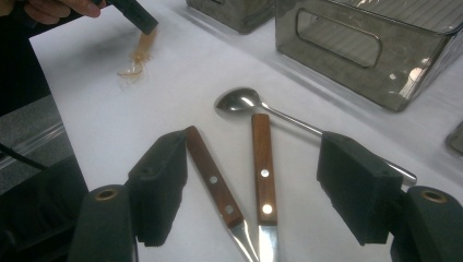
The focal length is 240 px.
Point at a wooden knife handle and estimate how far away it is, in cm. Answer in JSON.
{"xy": [264, 175], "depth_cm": 17.9}
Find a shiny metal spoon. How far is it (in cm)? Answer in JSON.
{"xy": [240, 99], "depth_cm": 23.1}
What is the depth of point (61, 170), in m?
0.306
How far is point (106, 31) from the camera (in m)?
0.377
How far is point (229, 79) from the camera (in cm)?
26.6
